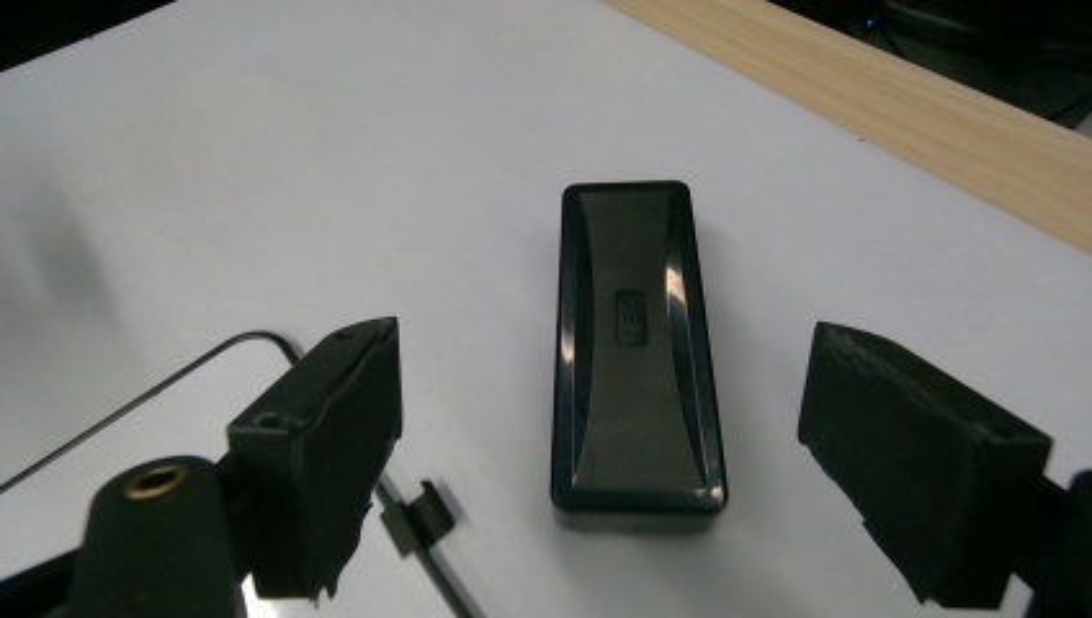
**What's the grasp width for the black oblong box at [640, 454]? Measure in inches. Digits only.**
2

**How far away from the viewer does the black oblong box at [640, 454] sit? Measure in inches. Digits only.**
6

